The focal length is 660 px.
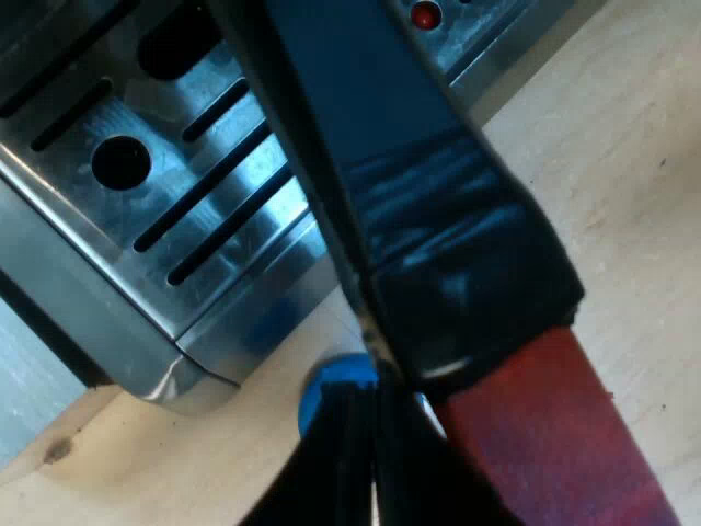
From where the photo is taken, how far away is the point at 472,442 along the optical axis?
8.9 cm

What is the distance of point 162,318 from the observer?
0.698 feet

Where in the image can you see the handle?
(438, 230)

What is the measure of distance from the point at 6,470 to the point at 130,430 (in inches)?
1.86

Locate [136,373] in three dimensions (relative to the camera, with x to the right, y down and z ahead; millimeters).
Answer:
(-71, 30, 212)

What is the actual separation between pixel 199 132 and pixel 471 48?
0.098m

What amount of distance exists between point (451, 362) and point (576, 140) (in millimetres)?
227

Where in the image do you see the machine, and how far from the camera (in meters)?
[142,251], 0.215 meters

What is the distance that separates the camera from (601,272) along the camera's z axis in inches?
11.21

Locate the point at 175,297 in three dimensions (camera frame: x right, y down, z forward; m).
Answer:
(-0.059, 0.006, 0.214)

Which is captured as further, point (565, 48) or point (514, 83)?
point (565, 48)

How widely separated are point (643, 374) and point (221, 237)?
18.5 cm

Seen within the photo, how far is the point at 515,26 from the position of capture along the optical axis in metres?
0.239

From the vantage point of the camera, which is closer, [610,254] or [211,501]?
[211,501]

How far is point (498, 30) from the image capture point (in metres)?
0.236

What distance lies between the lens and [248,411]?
0.873 feet

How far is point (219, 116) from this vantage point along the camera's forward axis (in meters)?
0.221

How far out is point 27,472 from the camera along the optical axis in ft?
0.831

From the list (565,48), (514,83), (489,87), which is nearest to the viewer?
(489,87)
